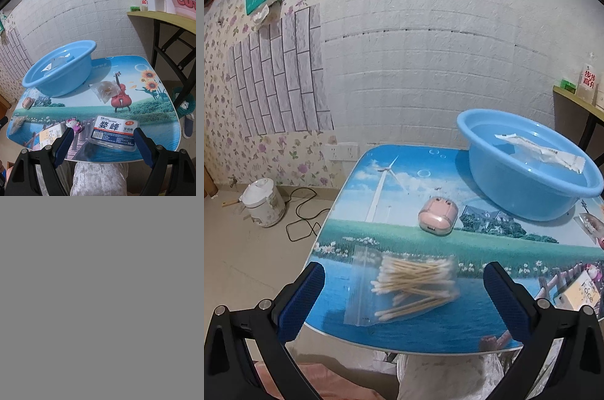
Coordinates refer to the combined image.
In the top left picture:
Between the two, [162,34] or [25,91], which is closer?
[25,91]

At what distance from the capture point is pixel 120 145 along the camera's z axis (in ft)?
0.393

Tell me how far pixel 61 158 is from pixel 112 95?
0.588 ft

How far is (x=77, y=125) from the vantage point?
0.552 feet

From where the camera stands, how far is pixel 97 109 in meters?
0.203

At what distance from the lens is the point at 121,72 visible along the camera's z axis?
27.0cm

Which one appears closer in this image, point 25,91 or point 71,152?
point 71,152

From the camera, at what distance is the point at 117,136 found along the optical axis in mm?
130

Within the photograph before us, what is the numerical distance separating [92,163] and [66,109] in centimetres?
14.3

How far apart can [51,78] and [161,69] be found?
2.937 feet

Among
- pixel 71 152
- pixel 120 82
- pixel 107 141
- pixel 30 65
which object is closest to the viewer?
pixel 107 141

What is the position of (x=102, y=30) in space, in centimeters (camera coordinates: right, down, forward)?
(2.5, -47.8, 52.8)

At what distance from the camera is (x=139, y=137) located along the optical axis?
88 millimetres

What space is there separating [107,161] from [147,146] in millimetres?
93

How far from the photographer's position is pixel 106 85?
204 mm

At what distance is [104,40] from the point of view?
0.588 meters

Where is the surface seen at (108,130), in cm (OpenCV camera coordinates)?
(1.7, 5.2, 13.9)
